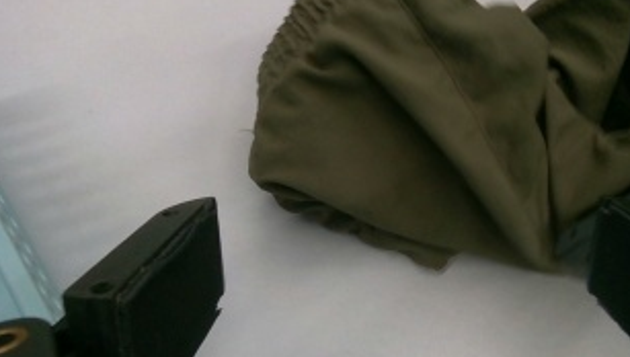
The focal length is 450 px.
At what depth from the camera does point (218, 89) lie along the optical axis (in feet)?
0.938

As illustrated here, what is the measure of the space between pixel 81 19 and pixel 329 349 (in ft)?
0.879

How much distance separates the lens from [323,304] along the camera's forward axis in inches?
8.36

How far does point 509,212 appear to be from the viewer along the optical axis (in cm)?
17.7

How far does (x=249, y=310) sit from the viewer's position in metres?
0.209

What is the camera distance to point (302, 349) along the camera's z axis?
0.200 metres

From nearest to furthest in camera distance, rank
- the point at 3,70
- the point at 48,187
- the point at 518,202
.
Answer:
the point at 518,202
the point at 48,187
the point at 3,70

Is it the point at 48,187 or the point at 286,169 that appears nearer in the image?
the point at 286,169

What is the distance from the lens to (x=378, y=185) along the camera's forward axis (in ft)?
0.662

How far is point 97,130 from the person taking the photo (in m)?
0.262

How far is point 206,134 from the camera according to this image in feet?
0.871

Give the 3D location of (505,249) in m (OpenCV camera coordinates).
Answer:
(0.094, 0.035, 0.210)

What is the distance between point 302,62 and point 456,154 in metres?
0.075

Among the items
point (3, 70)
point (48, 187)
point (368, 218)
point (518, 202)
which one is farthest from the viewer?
point (3, 70)

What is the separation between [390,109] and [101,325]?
15.3 centimetres

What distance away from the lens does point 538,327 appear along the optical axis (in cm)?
21.1

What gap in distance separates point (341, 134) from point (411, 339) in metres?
0.102

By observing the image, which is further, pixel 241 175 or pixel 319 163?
pixel 241 175

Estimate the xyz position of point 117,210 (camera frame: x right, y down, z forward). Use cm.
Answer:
(-9.9, 1.6, 23.4)

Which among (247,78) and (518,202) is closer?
(518,202)

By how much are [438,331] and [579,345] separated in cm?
7.3

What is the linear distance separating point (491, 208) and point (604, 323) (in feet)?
0.341

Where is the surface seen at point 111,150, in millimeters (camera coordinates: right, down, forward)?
(-110, -15, 255)
